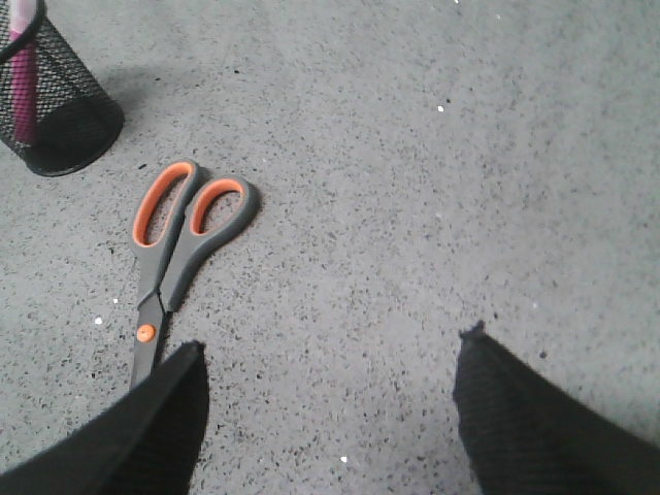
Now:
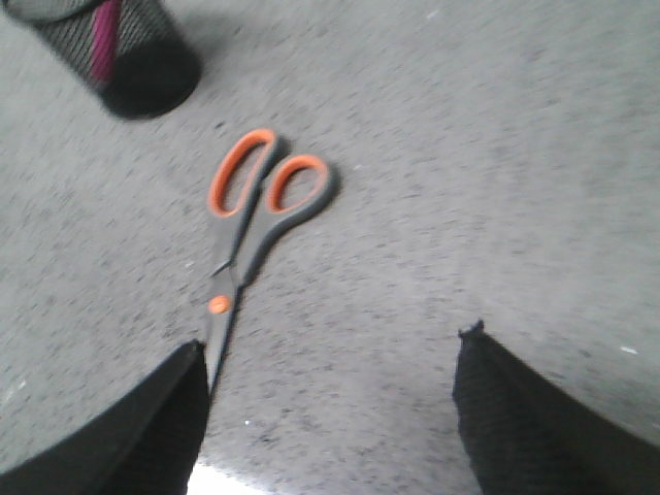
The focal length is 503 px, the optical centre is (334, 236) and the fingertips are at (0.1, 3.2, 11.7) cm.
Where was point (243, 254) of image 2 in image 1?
[168, 280]
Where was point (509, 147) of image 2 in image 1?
[417, 147]
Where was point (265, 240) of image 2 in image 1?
[190, 263]
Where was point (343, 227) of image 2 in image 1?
[267, 240]
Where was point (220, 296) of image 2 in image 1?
[145, 325]
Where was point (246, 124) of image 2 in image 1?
[169, 161]
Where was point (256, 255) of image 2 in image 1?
[181, 279]
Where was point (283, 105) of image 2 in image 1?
[202, 140]
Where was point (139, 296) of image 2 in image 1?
[66, 341]
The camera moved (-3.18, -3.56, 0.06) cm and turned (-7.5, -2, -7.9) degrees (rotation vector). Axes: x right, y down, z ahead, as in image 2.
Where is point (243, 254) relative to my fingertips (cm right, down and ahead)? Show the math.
Match in image 1: (168, 280)
Lens distortion: small
Corrected for the turn = (168, 280) rotated by (7.5, 2, 7.9) degrees = (187, 192)
Shift in y = 192 - 254 = -62 px
Pixels from centre = 192 - 236 = -44 px
Depth = (focal length * move down - pixels from centre * move ahead) / shift = (503 * (-3.56) - (-44) * 0.06) / (-62) = (-1790.68 - (-2.64)) / (-62) = -1788.04 / (-62) = 28.8 cm
Right of the camera = (x - centre x) * depth / focal length = (243 - 334) * 28.8 / 503 = -5.2 cm
Down from the camera = (y - centre y) * depth / focal length = (254 - 236) * 28.8 / 503 = 1.0 cm
Offset = (right, down, depth) - fingertips = (-5.2, 1.0, 28.8) - (0.1, 3.2, 11.7) = (-5.3, -2.2, 17.1) cm
Would the fingertips close on that exact spot? no
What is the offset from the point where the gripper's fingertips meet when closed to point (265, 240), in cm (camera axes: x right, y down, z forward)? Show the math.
Match in image 1: (190, 263)
Lens distortion: small
Corrected for the turn = (190, 263) rotated by (7.5, 2, 7.9) degrees = (210, 179)
Shift in y = 179 - 240 = -61 px
Pixels from centre = 179 - 236 = -57 px
Depth = (focal length * move down - pixels from centre * move ahead) / shift = (503 * (-3.56) - (-57) * 0.06) / (-61) = (-1790.68 - (-3.42)) / (-61) = -1787.26 / (-61) = 29.3 cm
Right of the camera = (x - centre x) * depth / focal length = (265 - 334) * 29.3 / 503 = -4.0 cm
Down from the camera = (y - centre y) * depth / focal length = (240 - 236) * 29.3 / 503 = 0.2 cm
Offset = (right, down, depth) - fingertips = (-4.0, 0.2, 29.3) - (0.1, 3.2, 11.7) = (-4.1, -3.0, 17.6) cm
Would the fingertips close on that exact spot? no
